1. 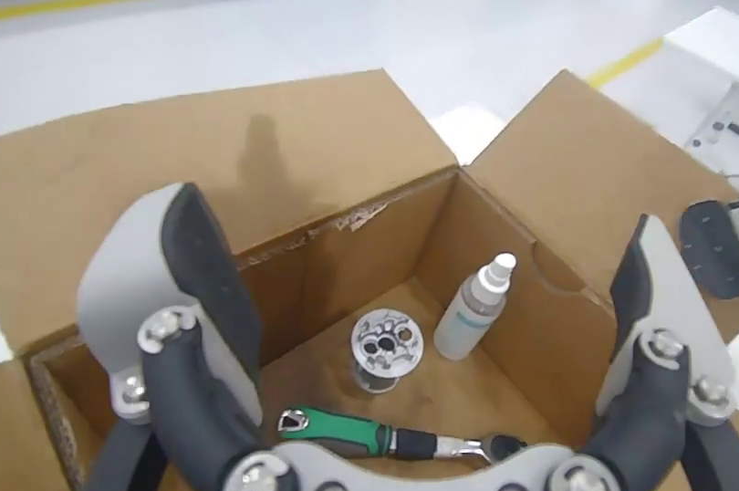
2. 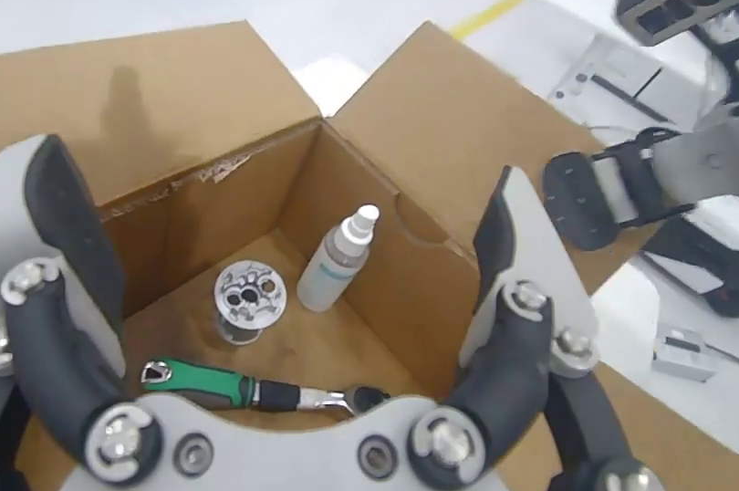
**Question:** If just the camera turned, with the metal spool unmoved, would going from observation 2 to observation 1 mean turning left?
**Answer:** Yes.

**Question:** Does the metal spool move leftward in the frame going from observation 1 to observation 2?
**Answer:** Yes.

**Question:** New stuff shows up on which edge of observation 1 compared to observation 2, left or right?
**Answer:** Left.

